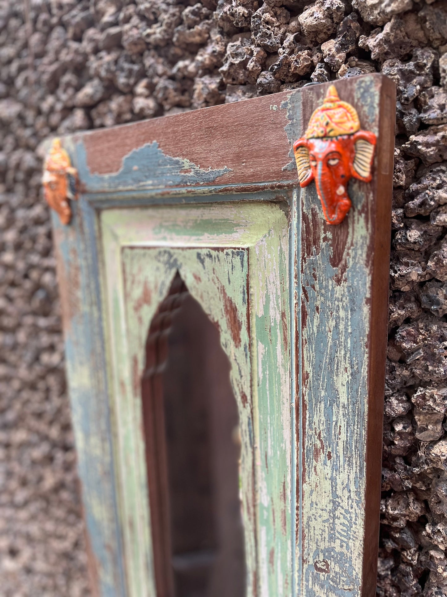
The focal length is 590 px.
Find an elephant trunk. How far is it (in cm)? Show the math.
Position in the image: (332, 196)
Edges: (319, 162), (341, 221)
Apparent size = sqrt((341 - 319)^2 + (221 - 162)^2) = 63 px
True size: about 4.3 cm
Depth = focal length * true size / apparent size = 590 * 4.3 / 63 = 40.3 cm
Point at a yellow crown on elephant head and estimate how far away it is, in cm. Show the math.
Position in the image: (333, 118)
Edges: (304, 134), (352, 107)
Apparent size = sqrt((352 - 304)^2 + (134 - 107)^2) = 55 px
True size: about 3.7 cm
Depth = focal length * true size / apparent size = 590 * 3.7 / 55 = 39.7 cm
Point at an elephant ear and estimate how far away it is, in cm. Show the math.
Position in the image: (363, 155)
Edges: (362, 179), (365, 130)
Apparent size = sqrt((365 - 362)^2 + (179 - 130)^2) = 49 px
True size: about 3.2 cm
Depth = focal length * true size / apparent size = 590 * 3.2 / 49 = 38.5 cm
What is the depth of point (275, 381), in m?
0.480
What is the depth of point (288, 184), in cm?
42.7
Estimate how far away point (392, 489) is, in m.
0.471
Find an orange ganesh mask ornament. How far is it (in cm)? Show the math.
Position in the image: (333, 154)
Edges: (333, 86), (333, 223)
Apparent size = 223 - 86 = 137 px
True size: about 9.2 cm
Depth = focal length * true size / apparent size = 590 * 9.2 / 137 = 39.6 cm
